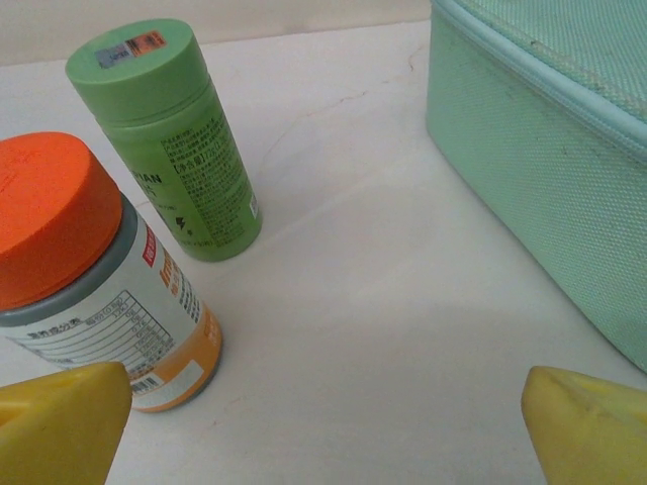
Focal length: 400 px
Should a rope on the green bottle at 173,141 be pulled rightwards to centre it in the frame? Yes
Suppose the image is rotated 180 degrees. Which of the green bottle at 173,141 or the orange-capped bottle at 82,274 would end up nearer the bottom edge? The green bottle
